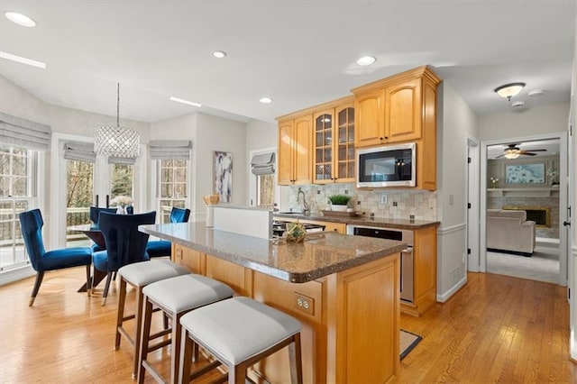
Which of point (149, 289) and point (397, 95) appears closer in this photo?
point (149, 289)

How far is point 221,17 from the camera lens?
203cm

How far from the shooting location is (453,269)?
3.46 meters

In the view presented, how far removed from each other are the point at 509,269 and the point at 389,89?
143 inches

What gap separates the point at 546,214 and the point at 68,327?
34.2 feet

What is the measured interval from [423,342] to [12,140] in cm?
520

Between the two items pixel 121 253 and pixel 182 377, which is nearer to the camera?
pixel 182 377

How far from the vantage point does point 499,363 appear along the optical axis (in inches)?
81.1

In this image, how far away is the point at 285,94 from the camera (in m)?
3.59

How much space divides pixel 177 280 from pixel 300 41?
199 cm

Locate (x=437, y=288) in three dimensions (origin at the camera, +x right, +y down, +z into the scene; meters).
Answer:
(1.63, 1.05, 3.18)

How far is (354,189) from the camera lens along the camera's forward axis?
4004 mm

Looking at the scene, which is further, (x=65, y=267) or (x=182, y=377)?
(x=65, y=267)

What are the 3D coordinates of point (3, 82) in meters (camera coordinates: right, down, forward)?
(-3.56, -1.37, 3.63)

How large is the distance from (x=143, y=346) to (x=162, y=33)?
2.20 metres

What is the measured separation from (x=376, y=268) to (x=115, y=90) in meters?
4.24

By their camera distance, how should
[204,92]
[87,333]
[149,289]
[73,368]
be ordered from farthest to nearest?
[204,92] → [87,333] → [73,368] → [149,289]

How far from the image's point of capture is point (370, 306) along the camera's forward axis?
150 cm

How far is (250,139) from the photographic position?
235 inches

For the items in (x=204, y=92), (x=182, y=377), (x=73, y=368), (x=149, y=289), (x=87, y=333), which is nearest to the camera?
(x=182, y=377)

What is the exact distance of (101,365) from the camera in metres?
2.02

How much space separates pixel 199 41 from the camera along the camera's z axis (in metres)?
2.35

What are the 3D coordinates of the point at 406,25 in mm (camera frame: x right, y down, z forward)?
(848, -1199, 2100)
